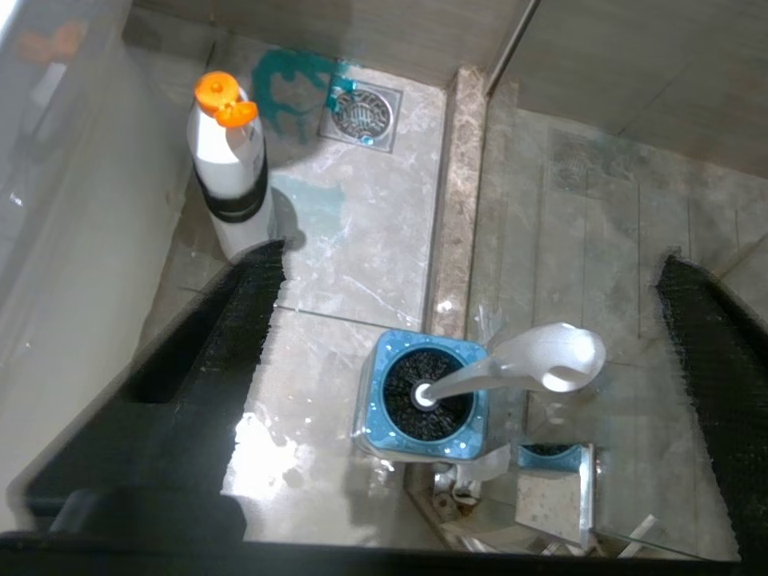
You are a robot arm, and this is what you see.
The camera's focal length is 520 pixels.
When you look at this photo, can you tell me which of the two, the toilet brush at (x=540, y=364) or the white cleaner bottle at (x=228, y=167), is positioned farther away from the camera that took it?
The white cleaner bottle
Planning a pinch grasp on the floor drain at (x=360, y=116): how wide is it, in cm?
9.4 centimetres
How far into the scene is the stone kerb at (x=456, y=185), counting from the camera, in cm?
65.2 centimetres
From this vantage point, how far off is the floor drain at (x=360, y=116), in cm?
70.3 centimetres
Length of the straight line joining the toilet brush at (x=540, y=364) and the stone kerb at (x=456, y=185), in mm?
490 millimetres
